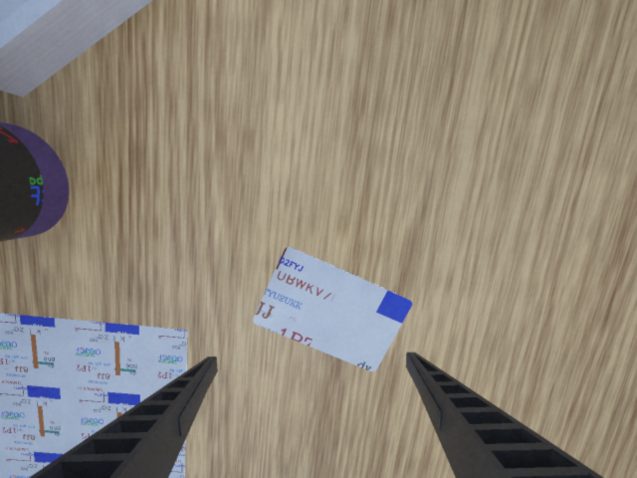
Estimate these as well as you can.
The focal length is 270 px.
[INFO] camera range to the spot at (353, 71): 145 mm
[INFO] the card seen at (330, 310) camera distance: 170 mm
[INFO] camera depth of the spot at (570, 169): 156 mm
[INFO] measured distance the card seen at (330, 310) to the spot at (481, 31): 172 mm
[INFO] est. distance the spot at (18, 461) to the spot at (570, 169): 400 mm
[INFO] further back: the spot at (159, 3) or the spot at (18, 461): The spot at (18, 461)
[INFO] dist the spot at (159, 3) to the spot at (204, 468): 284 mm
